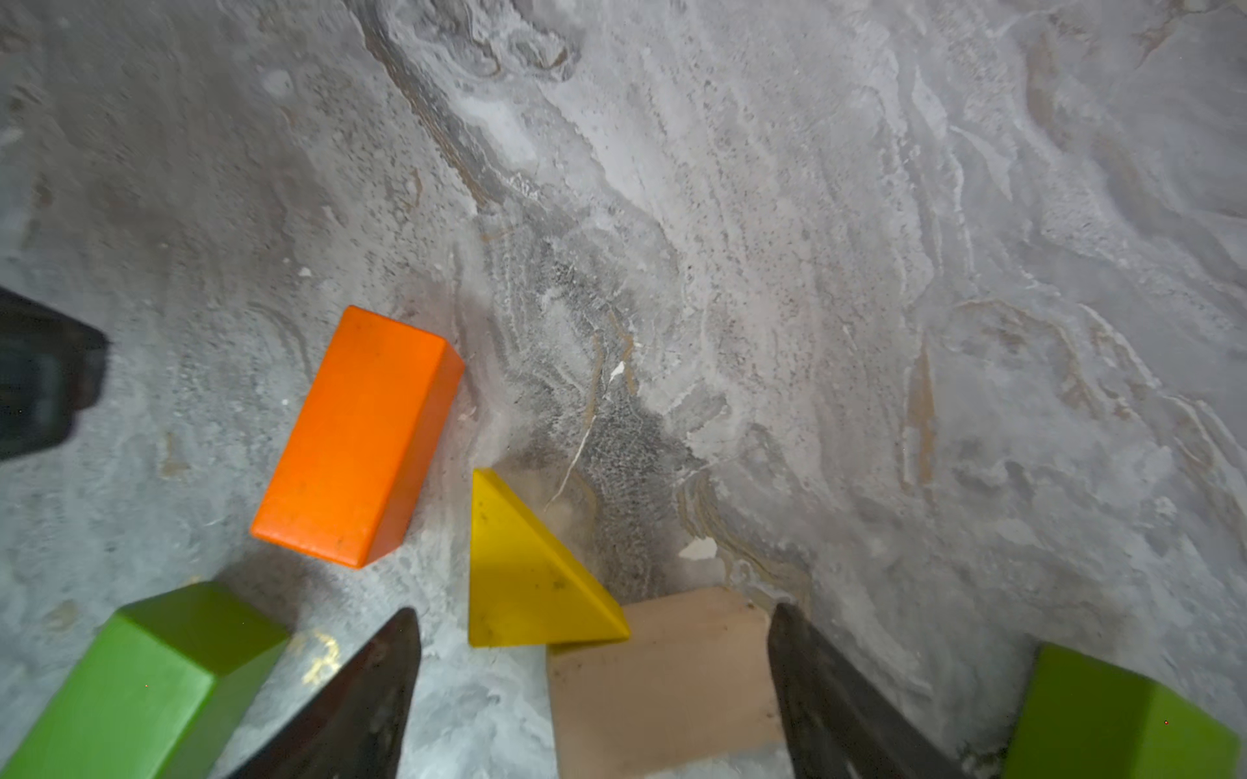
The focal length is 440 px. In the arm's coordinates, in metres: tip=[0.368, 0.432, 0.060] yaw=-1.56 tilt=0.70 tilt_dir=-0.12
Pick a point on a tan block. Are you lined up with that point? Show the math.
Tan block: pixel (667, 681)
Where the gripper would land, going straight down: (594, 613)
Gap right in the image ≈ 0.018 m
Gap up in the image ≈ -0.015 m
Image right, in the arm's axes = (cos(yaw), sin(yaw)) = (cos(-1.56), sin(-1.56)) = (0.011, -1.000)
Image up, in the arm's axes = (-sin(yaw), cos(yaw)) = (1.000, 0.011)
Move = gap right · image right + gap up · image up = 0.018 · (0.011, -1.000) + (-0.015) · (1.000, 0.011) = (-0.015, -0.018) m
Goal = tip + move = (0.368, 0.432) + (-0.015, -0.018) = (0.353, 0.414) m
Distance to move = √((-0.015)² + (-0.018)²) = 0.023 m
Lined up (within 0.02 m)? 0.023 ≥ 0.02, so no
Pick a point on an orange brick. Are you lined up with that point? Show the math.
Orange brick: pixel (357, 432)
Where the gripper would land, going straight down: (594, 613)
Gap right in the image ≈ -0.062 m
Gap up in the image ≈ 0.042 m
Image right, in the arm's axes = (cos(yaw), sin(yaw)) = (cos(-1.56), sin(-1.56)) = (0.011, -1.000)
Image up, in the arm's axes = (-sin(yaw), cos(yaw)) = (1.000, 0.011)
Move = gap right · image right + gap up · image up = -0.062 · (0.011, -1.000) + 0.042 · (1.000, 0.011) = (0.041, 0.062) m
Goal = tip + move = (0.368, 0.432) + (0.041, 0.062) = (0.409, 0.494) m
Distance to move = √(0.041² + 0.062²) = 0.074 m
Lined up (within 0.02 m)? 0.074 ≥ 0.02, so no
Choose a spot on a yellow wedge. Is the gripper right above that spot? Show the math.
Yellow wedge: pixel (525, 574)
Where the gripper would land, going straight down: (594, 613)
Gap right in the image ≈ -0.018 m
Gap up in the image ≈ 0.009 m
Image right, in the arm's axes = (cos(yaw), sin(yaw)) = (cos(-1.56), sin(-1.56)) = (0.011, -1.000)
Image up, in the arm's axes = (-sin(yaw), cos(yaw)) = (1.000, 0.011)
Move = gap right · image right + gap up · image up = -0.018 · (0.011, -1.000) + 0.009 · (1.000, 0.011) = (0.009, 0.018) m
Goal = tip + move = (0.368, 0.432) + (0.009, 0.018) = (0.377, 0.450) m
Distance to move = √(0.009² + 0.018²) = 0.02012 m
Lined up (within 0.02 m)? 0.02012 ≥ 0.02, so no
